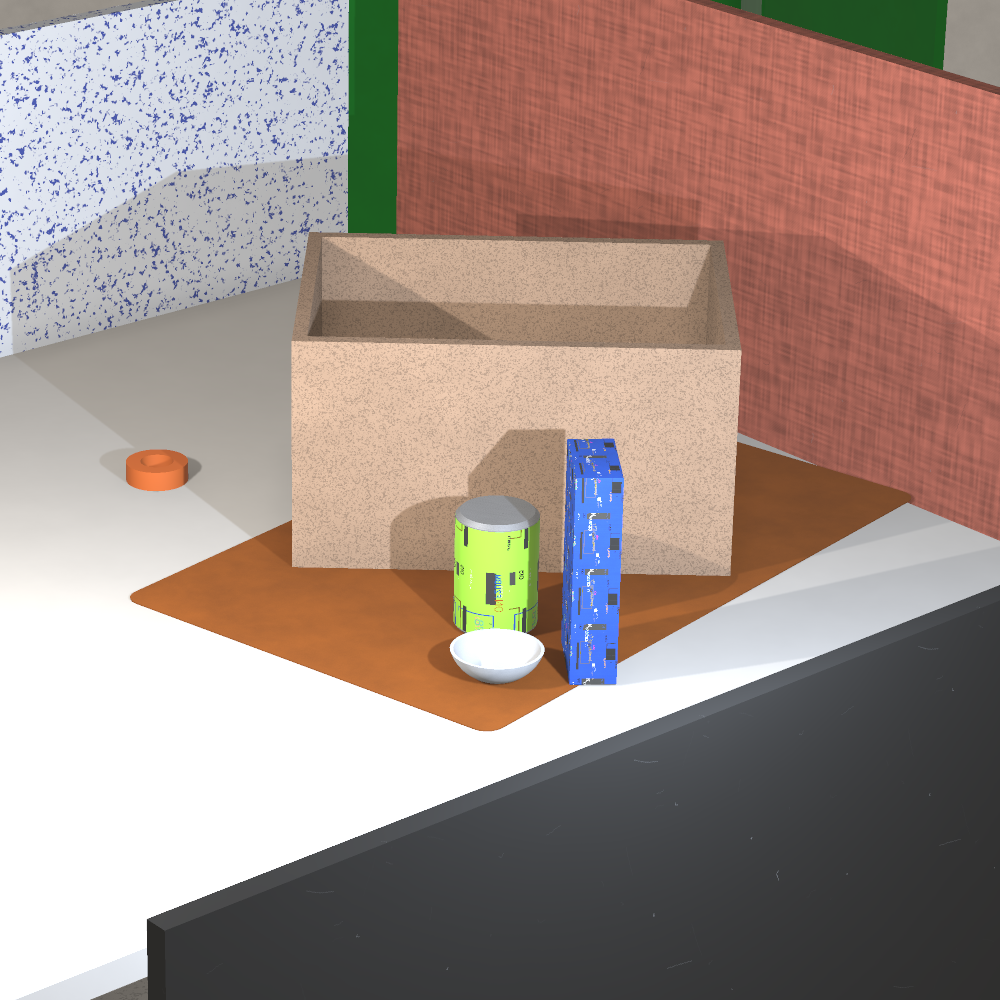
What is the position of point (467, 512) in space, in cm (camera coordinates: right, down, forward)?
(-2.8, 1.1, 314.0)

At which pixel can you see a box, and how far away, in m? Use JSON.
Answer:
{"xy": [592, 561], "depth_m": 3.035}

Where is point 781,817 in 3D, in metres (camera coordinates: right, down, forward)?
(0.216, 0.243, 2.766)

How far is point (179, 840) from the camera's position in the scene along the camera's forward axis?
110.78 inches

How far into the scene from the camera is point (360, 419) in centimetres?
323.7

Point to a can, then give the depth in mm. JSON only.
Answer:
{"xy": [496, 564], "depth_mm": 3126}

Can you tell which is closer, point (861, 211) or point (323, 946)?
point (323, 946)

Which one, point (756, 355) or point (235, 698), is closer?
point (235, 698)

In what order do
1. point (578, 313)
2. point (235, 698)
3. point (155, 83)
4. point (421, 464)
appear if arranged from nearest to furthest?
point (235, 698) → point (421, 464) → point (578, 313) → point (155, 83)

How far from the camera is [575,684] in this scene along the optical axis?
308.0 centimetres

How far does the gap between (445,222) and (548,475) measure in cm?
85.3

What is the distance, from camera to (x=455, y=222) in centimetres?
403.9

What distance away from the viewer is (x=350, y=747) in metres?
2.97

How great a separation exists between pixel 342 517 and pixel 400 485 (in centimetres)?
6.2

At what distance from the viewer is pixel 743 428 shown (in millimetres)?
3764

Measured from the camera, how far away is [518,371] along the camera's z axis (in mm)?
3219

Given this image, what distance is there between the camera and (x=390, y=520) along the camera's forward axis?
3.28 m

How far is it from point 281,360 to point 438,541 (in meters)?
0.56

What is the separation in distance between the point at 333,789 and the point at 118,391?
902 millimetres
